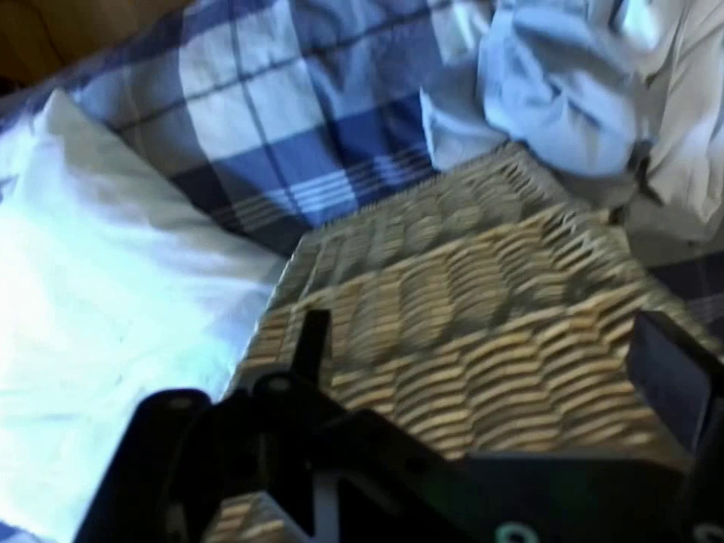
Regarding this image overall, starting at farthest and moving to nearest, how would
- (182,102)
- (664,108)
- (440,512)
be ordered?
(182,102), (664,108), (440,512)

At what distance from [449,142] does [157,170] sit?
37.0 centimetres

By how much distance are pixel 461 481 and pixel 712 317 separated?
801 mm

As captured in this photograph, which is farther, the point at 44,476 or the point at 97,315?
the point at 44,476

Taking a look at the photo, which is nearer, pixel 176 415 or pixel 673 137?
pixel 176 415

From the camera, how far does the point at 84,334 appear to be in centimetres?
73.3

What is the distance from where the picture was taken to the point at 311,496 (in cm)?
10.0

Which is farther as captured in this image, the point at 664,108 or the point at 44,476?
the point at 44,476

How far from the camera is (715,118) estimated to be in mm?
575

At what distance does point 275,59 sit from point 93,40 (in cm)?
93.0

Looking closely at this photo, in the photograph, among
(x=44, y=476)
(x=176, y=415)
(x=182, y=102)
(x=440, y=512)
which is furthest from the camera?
(x=44, y=476)

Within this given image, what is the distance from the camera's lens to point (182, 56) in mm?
694

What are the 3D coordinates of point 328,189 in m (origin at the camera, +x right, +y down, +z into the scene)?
(-0.042, -0.103, 0.698)

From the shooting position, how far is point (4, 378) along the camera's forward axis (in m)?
0.780

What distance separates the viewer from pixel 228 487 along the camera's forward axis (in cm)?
11.5

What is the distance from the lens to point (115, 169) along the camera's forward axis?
675 millimetres

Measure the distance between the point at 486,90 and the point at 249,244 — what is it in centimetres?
34.5

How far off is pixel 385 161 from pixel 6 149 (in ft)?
1.721

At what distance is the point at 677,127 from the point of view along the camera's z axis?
0.591m

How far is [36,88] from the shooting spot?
2.817 feet

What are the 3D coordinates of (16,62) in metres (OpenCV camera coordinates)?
(-0.857, -0.519, 1.392)

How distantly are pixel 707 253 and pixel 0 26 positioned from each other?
1.576 meters

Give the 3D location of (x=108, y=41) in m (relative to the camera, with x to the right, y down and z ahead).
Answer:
(-0.606, -0.553, 1.342)
